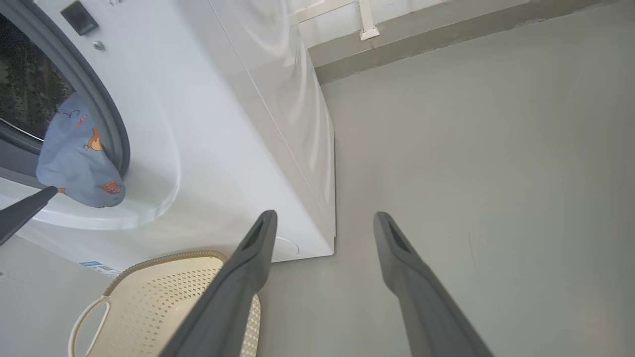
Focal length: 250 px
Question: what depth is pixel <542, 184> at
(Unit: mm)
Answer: Its depth is about 392 mm.

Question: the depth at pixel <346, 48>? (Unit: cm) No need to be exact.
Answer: Approximately 85 cm.

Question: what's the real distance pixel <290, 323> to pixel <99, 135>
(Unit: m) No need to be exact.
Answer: Best guess: 0.38 m.

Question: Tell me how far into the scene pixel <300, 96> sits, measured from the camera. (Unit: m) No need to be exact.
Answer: Its depth is about 0.41 m.

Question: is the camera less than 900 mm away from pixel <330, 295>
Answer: yes

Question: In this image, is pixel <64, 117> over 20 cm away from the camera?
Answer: yes

